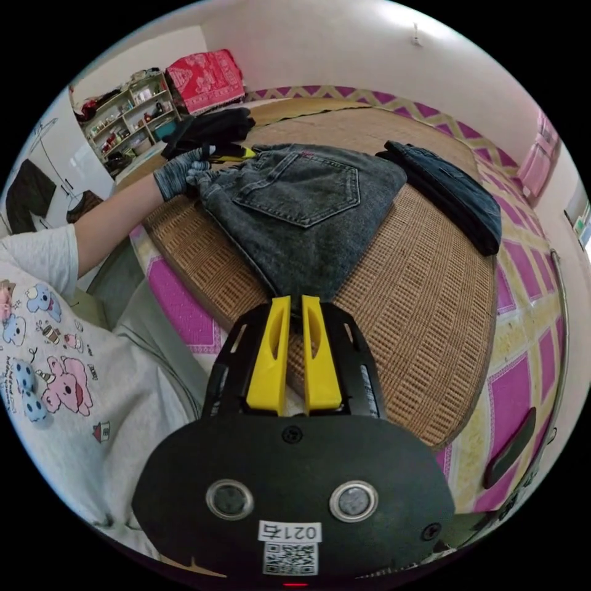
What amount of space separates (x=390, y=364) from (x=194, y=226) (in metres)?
0.375

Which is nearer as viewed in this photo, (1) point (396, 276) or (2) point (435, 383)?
(2) point (435, 383)

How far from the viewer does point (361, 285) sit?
0.665 feet

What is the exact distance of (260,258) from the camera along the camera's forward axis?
0.201 metres

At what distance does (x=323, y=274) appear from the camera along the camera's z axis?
0.184 m

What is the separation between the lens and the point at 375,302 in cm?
19.3

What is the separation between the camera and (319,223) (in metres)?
0.205

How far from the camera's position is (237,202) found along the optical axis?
0.798 feet

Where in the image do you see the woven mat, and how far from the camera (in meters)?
(425, 319), 0.178 meters

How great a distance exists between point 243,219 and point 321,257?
0.128m

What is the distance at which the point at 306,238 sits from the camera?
0.660ft

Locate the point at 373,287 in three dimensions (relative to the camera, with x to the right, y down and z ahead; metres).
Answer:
(0.092, -0.015, 0.201)

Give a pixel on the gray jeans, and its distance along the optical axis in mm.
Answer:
[301,215], 213 mm

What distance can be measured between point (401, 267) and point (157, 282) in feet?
1.249

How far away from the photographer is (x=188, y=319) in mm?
210

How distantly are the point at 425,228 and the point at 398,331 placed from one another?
19.1cm

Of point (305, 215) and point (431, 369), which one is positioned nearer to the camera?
point (431, 369)

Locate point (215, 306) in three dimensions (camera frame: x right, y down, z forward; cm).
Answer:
(-10.6, 0.9, 20.9)
